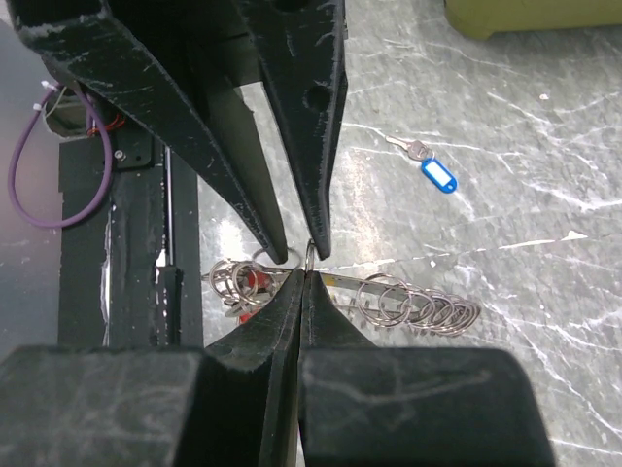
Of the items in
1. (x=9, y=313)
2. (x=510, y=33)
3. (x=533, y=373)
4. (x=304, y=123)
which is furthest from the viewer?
(x=510, y=33)

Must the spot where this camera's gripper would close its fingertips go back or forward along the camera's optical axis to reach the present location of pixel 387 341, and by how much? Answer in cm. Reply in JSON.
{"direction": "forward", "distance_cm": 24.8}

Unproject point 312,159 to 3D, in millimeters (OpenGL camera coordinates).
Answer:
(-2, 23, -122)

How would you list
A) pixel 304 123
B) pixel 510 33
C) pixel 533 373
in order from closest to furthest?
pixel 304 123
pixel 533 373
pixel 510 33

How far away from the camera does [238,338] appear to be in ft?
0.273

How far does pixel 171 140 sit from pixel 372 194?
34.3cm

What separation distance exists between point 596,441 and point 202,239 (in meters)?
0.450

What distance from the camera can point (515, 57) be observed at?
0.484 meters

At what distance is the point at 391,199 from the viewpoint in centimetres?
43.8

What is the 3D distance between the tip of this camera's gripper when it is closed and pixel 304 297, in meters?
0.037

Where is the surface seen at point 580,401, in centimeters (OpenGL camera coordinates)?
(26.2, -16.9, -37.6)

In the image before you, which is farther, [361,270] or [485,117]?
[485,117]

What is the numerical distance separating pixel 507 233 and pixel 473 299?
86 millimetres

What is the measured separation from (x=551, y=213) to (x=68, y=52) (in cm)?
47.1

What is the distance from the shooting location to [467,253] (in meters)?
0.419

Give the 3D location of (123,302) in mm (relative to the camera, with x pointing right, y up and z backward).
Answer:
(-212, -77, -414)

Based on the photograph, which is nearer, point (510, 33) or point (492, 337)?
point (492, 337)

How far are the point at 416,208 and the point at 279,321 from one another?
0.366 m

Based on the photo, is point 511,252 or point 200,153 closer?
point 200,153

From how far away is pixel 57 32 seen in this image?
3.02 inches

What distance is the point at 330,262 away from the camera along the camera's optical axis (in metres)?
0.421

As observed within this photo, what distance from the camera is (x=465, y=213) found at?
16.97 inches

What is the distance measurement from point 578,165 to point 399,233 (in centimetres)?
22.9

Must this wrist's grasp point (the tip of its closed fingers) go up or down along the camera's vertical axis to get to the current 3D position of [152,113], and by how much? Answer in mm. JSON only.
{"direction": "up", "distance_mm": 51}

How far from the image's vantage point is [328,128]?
114mm

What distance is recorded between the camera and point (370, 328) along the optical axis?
1.316ft

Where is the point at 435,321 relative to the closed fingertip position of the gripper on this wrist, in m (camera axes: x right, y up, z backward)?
(0.128, -0.075, -0.248)
